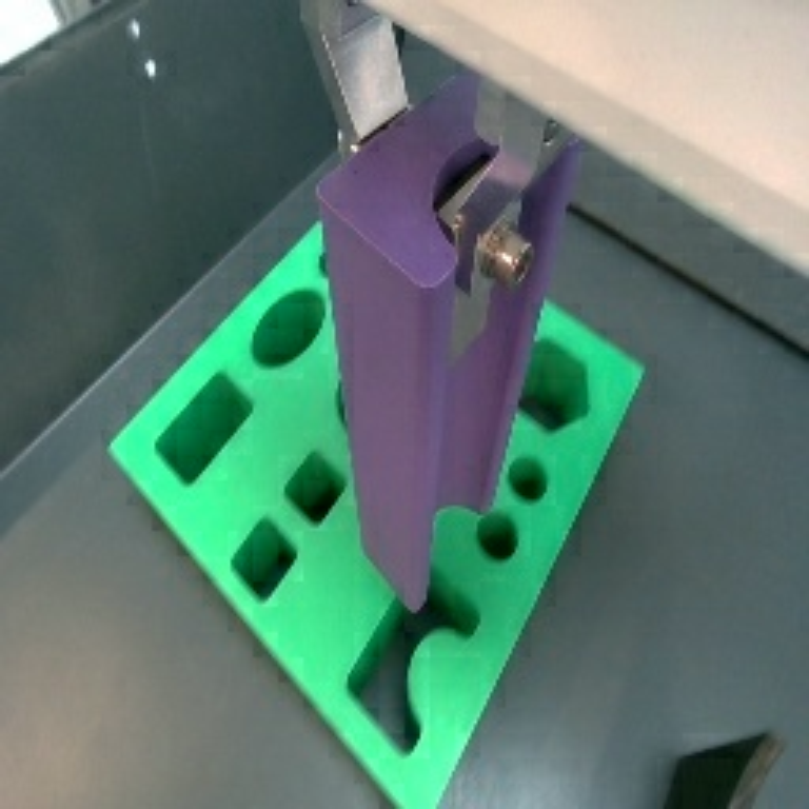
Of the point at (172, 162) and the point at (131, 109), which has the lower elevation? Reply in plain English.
It's the point at (172, 162).
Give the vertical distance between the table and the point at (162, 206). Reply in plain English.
Its height is 51 millimetres.
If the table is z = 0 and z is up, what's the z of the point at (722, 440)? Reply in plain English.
It's 0 millimetres up.
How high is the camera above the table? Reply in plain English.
It's 294 millimetres up.
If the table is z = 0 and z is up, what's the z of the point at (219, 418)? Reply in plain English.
It's 24 millimetres up.
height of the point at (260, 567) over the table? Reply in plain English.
It's 23 millimetres up.
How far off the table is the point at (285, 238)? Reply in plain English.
It's 0 millimetres up.
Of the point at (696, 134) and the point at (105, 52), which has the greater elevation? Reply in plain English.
It's the point at (696, 134).
